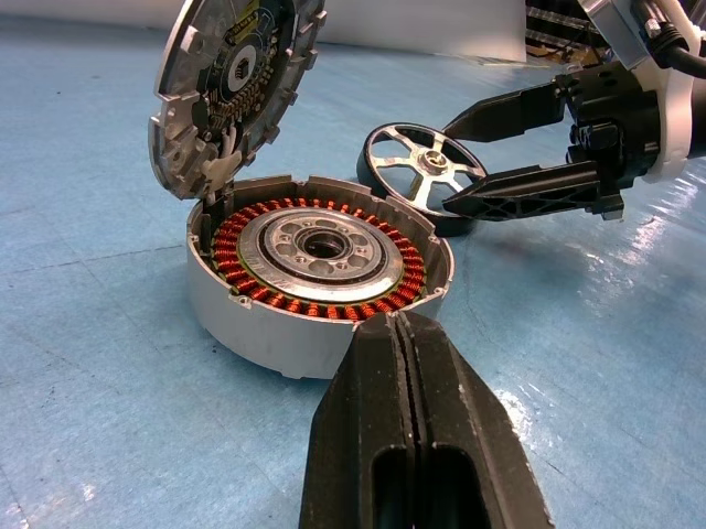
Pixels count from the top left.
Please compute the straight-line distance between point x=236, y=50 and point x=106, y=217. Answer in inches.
4.3 inches
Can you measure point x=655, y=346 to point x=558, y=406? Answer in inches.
3.3 inches
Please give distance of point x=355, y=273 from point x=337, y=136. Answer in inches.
8.8 inches
